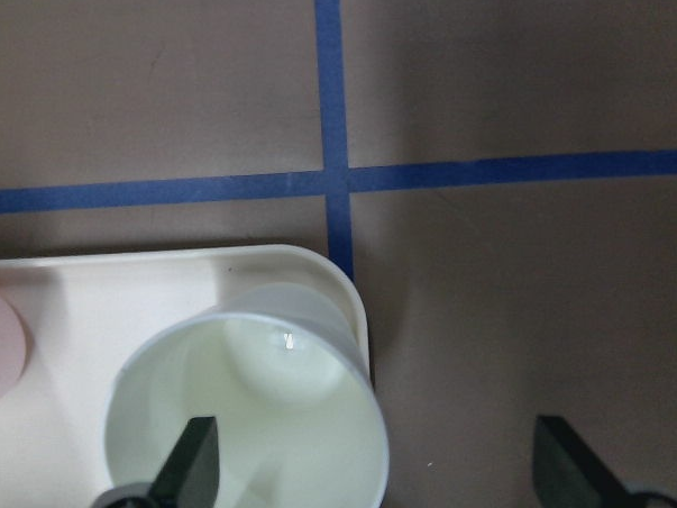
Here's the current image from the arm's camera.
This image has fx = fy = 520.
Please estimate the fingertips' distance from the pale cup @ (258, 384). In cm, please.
It measures 7.7 centimeters.

